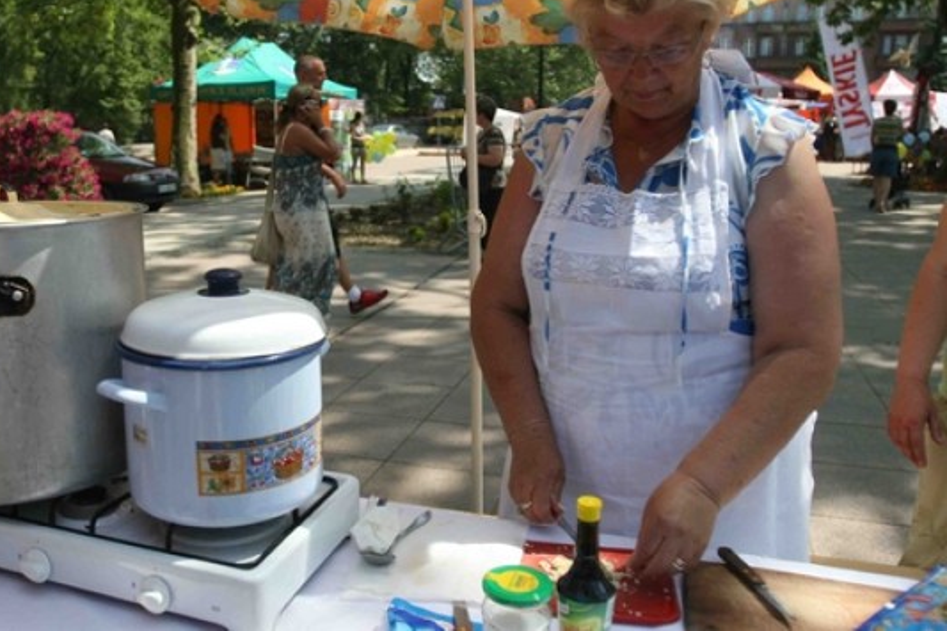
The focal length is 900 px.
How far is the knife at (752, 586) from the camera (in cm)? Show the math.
Opposite edges: (719, 547), (792, 622)
Actual size across the view ≈ 15.1 cm
Apparent size = sqrt((792 - 719)^2 + (622 - 547)^2) = 105 px
Depth = focal length * actual size / apparent size = 900 * 15.1 / 105 = 129.4 cm
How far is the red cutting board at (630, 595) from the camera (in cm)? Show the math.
Opposite edges: (529, 540), (671, 627)
Actual size across the view ≈ 24.0 cm
Apparent size = sqrt((671 - 529)^2 + (627 - 540)^2) = 167 px
Depth = focal length * actual size / apparent size = 900 * 24.0 / 167 = 129.3 cm
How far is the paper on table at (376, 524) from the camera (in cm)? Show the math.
Opposite edges: (376, 497), (376, 552)
Actual size across the view ≈ 8.9 cm
Apparent size = 552 - 497 = 55 px
Depth = focal length * actual size / apparent size = 900 * 8.9 / 55 = 145.6 cm
